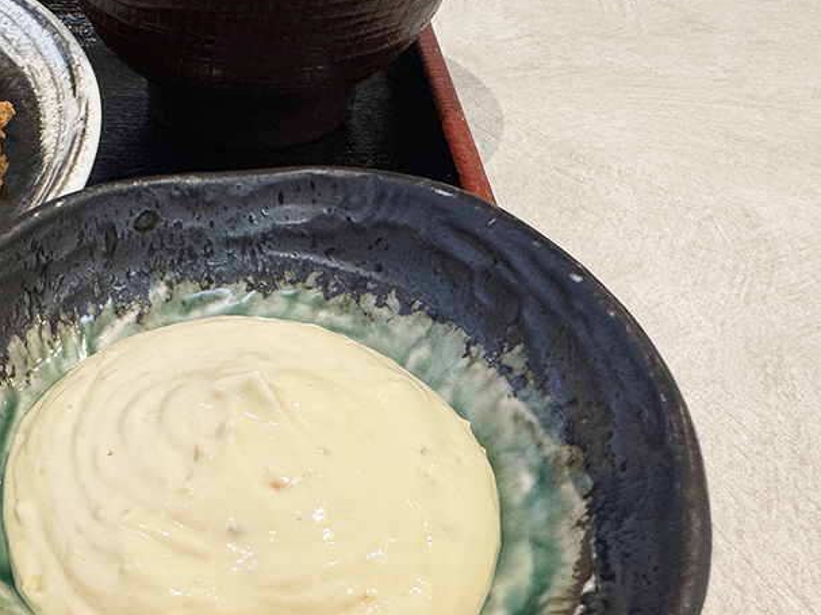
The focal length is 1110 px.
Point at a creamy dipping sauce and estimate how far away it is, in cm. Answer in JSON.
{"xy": [250, 515], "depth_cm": 14.9}
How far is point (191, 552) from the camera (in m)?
0.147
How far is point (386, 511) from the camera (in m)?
0.152
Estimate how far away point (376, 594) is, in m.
0.145
